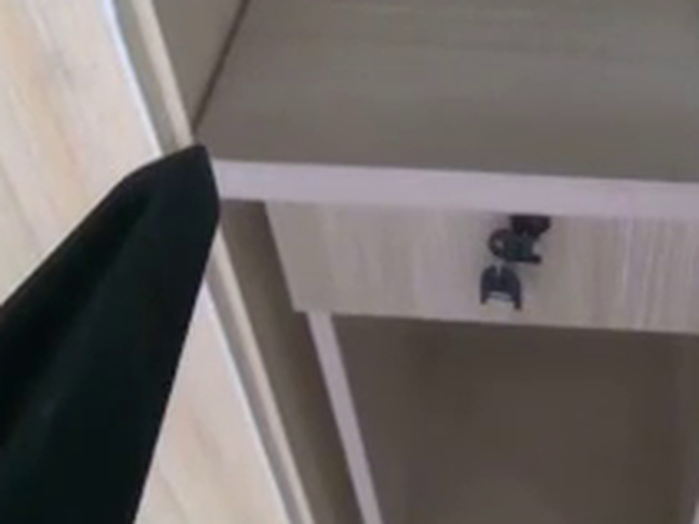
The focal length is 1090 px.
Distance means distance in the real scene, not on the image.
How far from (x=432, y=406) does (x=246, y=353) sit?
0.398 m

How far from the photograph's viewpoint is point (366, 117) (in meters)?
0.579

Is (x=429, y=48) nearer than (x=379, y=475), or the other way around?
(x=429, y=48)

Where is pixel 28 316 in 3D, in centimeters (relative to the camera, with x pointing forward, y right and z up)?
(10.4, -2.8, -0.5)

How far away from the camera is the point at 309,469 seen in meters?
0.861

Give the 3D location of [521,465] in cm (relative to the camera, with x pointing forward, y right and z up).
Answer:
(104.4, 16.9, -19.9)

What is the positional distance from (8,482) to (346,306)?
22.69 inches

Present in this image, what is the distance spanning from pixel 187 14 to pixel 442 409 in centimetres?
60.8

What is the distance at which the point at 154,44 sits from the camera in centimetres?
54.3

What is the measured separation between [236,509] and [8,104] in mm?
401

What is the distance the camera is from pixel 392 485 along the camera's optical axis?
0.946 meters

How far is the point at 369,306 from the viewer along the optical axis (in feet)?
2.168

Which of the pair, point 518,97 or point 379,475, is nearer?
point 518,97

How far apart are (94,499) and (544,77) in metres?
0.513

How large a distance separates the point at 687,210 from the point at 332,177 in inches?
7.17

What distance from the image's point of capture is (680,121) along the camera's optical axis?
552 mm

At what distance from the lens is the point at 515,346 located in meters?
1.119

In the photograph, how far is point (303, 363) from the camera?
80.1cm

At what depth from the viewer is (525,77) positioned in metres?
0.586

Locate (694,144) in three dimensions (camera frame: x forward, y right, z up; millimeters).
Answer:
(541, 178, 60)
